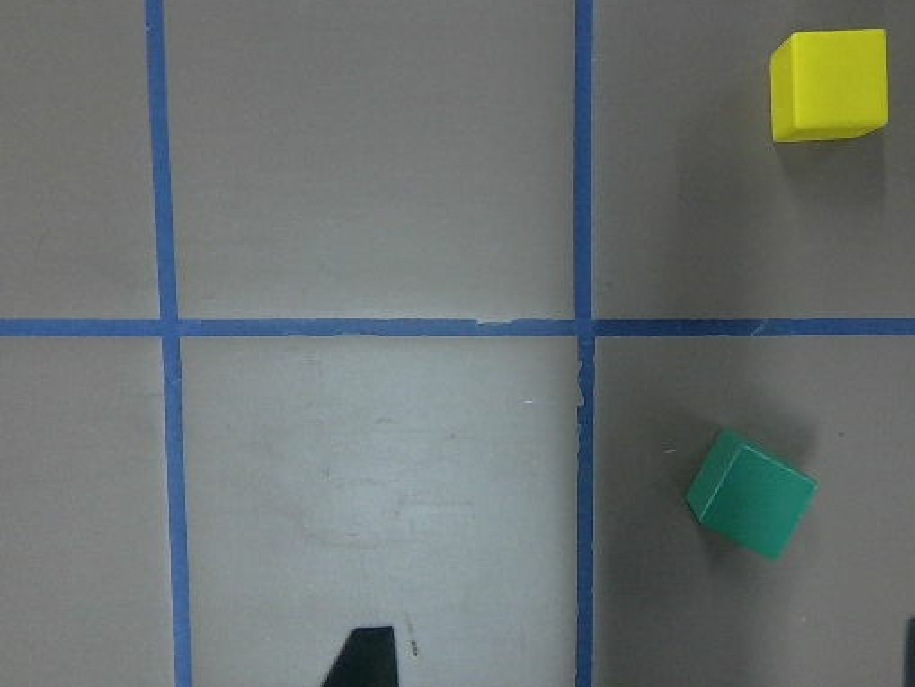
Sideways adjustment for the green block?

0.074m to the right

What is the depth gap between the gripper fingertips and the green block, along the approach direction only?

Around 0.285m

